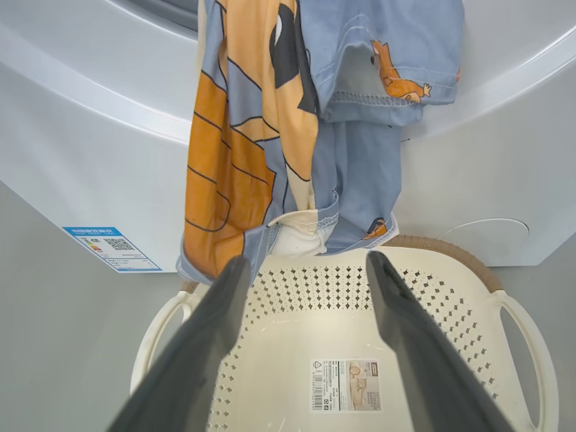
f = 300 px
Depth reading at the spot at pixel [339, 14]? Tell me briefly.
Maybe 14.0 cm.
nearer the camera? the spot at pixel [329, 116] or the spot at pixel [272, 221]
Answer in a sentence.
The spot at pixel [329, 116] is nearer the lens.
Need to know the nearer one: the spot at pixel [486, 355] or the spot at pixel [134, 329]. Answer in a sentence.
The spot at pixel [486, 355] is nearer.
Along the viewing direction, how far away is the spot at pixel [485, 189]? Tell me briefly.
Roughly 26.0 cm.
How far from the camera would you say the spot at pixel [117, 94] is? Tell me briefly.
Roughly 22.3 cm.
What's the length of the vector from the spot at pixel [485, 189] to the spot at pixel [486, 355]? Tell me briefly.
Best guess: 15.2 cm.
